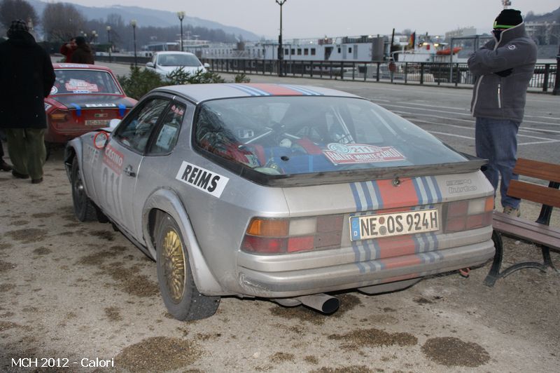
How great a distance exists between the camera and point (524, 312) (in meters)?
3.97

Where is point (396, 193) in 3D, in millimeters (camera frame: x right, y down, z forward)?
(665, 38, 3270)

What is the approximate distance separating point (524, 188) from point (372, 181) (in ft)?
6.91

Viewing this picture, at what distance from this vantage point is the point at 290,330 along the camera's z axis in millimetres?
3670

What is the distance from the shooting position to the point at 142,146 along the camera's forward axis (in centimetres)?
433

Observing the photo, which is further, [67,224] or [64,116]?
[64,116]

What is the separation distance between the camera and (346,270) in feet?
10.3

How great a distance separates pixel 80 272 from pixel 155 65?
1615cm

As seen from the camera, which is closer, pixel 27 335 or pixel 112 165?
pixel 27 335

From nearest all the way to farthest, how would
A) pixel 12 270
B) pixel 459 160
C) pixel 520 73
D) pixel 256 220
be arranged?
pixel 256 220, pixel 459 160, pixel 12 270, pixel 520 73

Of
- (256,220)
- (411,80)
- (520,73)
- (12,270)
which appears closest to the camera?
(256,220)

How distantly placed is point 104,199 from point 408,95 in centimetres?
2115

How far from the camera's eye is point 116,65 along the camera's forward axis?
63.2 m

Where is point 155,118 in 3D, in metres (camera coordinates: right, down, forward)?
(-0.94, -0.51, 4.33)

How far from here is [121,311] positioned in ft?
12.7

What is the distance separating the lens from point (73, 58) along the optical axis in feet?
44.0

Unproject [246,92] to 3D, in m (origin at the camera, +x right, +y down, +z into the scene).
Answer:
(-0.25, -0.68, 4.14)

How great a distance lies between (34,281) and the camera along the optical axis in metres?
4.38

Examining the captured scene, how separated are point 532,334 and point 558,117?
1406 cm

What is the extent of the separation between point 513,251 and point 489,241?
1.70 metres

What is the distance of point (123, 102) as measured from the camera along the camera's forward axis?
9414 millimetres

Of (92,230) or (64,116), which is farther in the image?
(64,116)

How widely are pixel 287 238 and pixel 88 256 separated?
2.60 m
